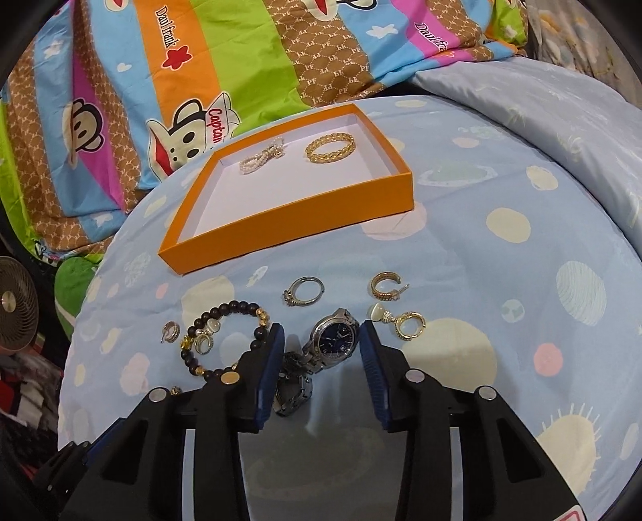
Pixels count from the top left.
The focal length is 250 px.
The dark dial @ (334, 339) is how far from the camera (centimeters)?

~11.8 cm.

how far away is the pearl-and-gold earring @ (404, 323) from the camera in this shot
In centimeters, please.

~12.2 cm.

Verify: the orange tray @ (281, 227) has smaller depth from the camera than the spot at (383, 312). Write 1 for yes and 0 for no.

0

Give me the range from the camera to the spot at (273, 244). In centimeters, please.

~18.2 cm.

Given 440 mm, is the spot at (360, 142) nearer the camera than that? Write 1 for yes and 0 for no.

1

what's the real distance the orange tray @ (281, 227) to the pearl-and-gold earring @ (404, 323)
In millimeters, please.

~104 mm.

